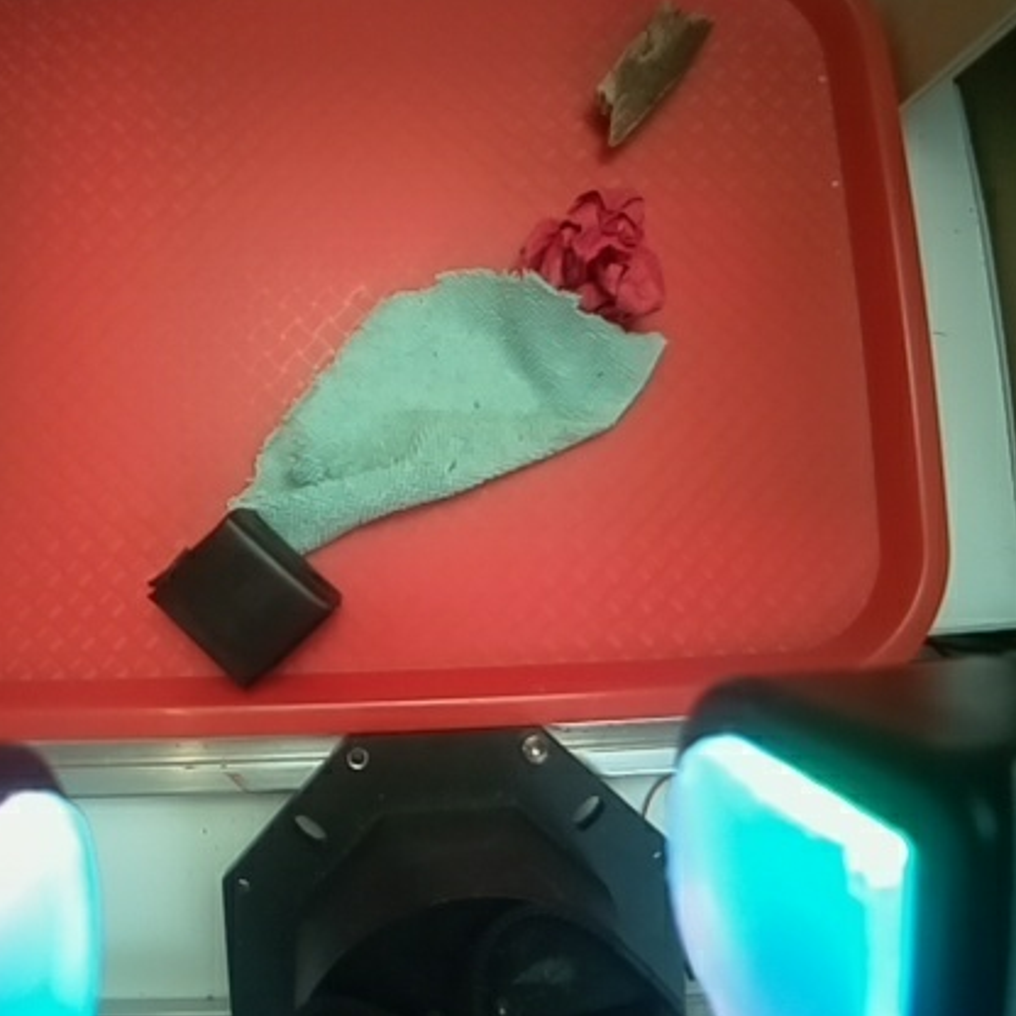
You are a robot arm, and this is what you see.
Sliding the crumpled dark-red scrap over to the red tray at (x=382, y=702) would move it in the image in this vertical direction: down.
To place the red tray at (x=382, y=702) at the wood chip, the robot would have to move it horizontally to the right in the image.
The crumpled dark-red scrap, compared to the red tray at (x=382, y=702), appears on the right side in the image.
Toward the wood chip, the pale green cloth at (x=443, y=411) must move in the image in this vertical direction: up.
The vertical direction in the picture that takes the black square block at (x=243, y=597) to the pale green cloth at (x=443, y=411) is up.
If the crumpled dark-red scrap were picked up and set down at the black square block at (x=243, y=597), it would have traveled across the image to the left.
